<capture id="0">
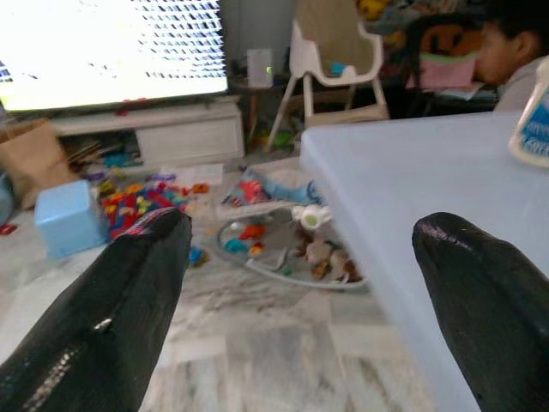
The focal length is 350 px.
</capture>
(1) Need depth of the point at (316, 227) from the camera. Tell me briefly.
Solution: The point at (316, 227) sits about 103.1 cm away.
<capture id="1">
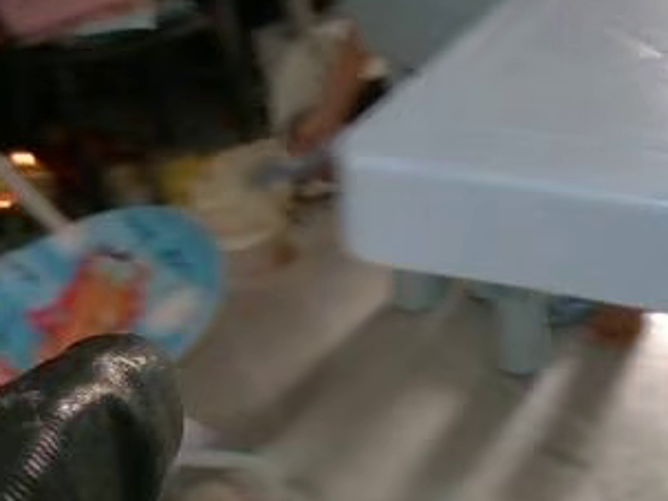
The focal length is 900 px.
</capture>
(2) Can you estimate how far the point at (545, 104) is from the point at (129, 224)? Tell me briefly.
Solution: Straight line: 83.9 cm.
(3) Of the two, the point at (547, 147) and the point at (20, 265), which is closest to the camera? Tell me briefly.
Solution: That would be the point at (547, 147).
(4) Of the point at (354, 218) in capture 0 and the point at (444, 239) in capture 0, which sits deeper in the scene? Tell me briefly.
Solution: My answer is the point at (354, 218) in capture 0.
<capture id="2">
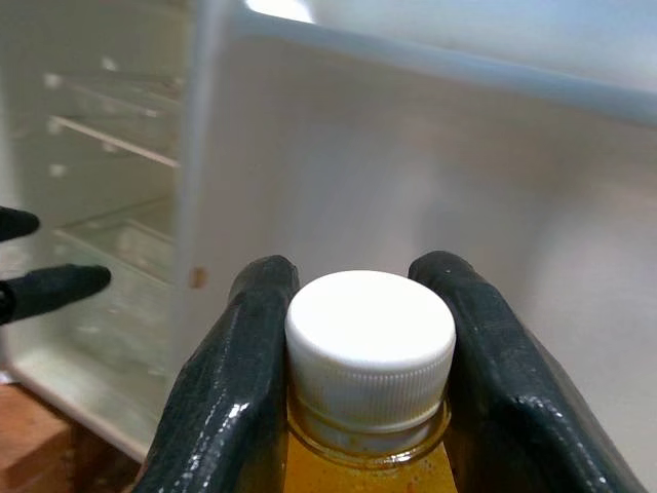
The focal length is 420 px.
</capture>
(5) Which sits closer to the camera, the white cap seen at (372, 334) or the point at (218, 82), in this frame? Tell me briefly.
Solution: Looks like the white cap seen at (372, 334).
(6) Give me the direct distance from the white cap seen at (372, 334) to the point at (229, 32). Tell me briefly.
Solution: Around 19.5 cm, point to point.
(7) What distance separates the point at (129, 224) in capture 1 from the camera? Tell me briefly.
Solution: Depth: 111.3 cm.
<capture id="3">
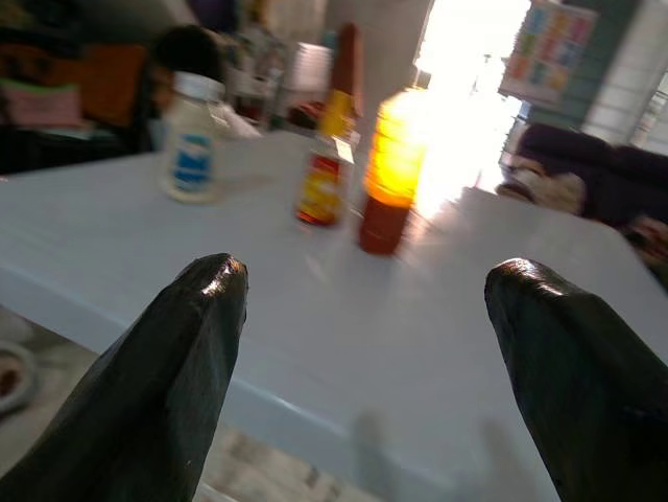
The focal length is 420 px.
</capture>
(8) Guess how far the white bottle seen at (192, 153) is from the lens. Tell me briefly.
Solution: 46.3 cm.
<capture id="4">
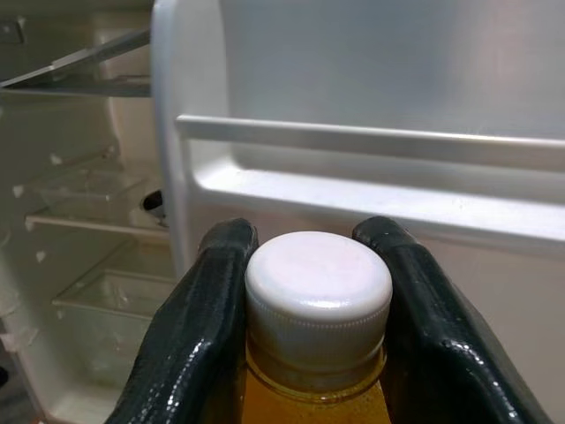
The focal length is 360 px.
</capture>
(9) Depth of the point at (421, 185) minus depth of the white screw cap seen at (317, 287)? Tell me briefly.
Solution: Around 12.7 cm deeper.
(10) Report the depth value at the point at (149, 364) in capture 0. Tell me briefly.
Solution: Around 7.4 cm.
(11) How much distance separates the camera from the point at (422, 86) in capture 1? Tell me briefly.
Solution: Close to 37.2 cm.
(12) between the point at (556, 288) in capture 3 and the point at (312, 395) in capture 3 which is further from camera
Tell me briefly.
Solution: Farther: the point at (312, 395) in capture 3
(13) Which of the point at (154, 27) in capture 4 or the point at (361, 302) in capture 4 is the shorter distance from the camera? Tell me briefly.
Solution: The point at (361, 302) in capture 4 is nearer the lens.
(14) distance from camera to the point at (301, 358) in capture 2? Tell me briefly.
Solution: About 6.2 cm.
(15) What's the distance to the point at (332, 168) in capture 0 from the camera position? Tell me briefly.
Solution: The depth is 34.2 cm.
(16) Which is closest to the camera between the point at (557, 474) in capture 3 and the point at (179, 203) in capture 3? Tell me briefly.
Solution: The point at (557, 474) in capture 3 is nearer the lens.
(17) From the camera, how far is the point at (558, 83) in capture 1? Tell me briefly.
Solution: Looks like 36.0 cm.
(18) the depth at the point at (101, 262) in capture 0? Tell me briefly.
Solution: About 6.9 cm.
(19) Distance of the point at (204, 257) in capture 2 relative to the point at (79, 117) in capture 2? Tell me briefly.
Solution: Around 49.6 cm.
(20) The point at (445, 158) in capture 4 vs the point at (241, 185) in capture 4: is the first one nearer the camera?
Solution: yes
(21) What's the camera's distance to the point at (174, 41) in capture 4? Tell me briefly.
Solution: Maybe 22.0 cm.
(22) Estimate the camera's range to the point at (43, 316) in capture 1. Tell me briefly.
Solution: It's about 111.4 cm away.
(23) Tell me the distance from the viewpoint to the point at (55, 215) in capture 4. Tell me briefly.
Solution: The camera is 63.1 cm from the point at (55, 215) in capture 4.
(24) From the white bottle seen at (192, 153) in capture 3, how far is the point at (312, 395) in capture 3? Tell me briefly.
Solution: I'd say 31.7 cm.
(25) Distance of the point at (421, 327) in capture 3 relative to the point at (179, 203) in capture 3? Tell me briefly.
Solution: I get 29.5 cm.
